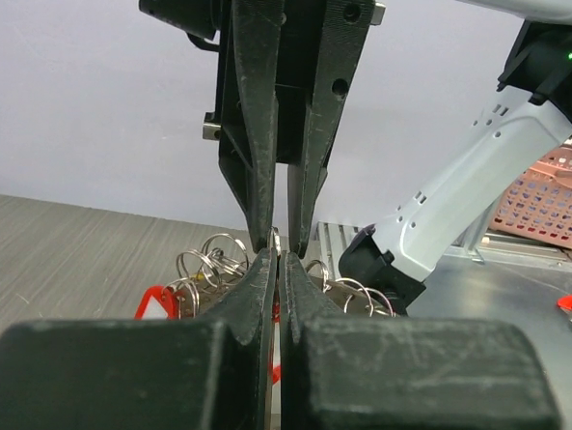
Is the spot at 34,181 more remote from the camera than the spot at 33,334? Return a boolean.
true
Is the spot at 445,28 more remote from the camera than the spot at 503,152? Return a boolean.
true
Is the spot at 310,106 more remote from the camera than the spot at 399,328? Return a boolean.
true
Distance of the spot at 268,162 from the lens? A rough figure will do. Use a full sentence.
Seen from the camera, the spot at 268,162 lies at a depth of 17cm.
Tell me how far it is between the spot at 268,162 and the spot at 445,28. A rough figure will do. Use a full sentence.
The spot at 268,162 and the spot at 445,28 sit about 56cm from each other.
